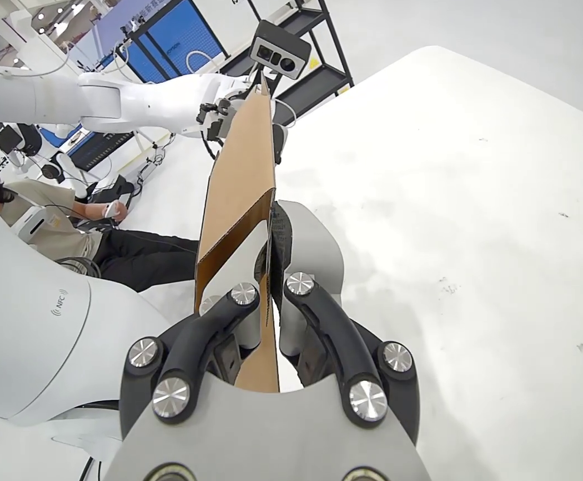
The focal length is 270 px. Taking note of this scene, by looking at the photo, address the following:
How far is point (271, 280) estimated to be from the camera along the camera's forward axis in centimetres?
12.7

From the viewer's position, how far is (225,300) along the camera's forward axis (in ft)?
0.28

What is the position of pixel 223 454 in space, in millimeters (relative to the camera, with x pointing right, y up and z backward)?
(-13, -40, -52)

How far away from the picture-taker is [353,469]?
0.05 metres

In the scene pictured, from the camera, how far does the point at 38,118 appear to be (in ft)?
1.33

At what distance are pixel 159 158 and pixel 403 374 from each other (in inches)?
134.29

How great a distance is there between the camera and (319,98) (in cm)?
138.7

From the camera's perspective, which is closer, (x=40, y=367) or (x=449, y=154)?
(x=40, y=367)

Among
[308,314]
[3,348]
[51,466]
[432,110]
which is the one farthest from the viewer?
[51,466]

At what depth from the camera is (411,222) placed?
0.42m

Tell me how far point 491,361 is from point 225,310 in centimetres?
33.2

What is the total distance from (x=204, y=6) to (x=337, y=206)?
389.4 cm

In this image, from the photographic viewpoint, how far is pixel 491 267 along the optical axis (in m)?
0.34

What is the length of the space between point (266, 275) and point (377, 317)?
29.8 cm

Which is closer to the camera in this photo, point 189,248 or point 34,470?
point 189,248

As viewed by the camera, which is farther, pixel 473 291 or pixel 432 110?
pixel 432 110

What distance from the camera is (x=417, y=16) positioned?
2.08m

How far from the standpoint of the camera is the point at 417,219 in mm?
417

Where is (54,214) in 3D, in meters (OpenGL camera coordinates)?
(-0.815, 0.087, -0.859)

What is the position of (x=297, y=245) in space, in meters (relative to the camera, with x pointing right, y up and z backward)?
(0.001, -0.002, -0.109)

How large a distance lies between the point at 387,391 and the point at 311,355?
0.03 m

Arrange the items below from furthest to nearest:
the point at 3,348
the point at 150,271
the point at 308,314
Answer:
the point at 150,271
the point at 3,348
the point at 308,314

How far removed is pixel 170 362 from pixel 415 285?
0.36 m
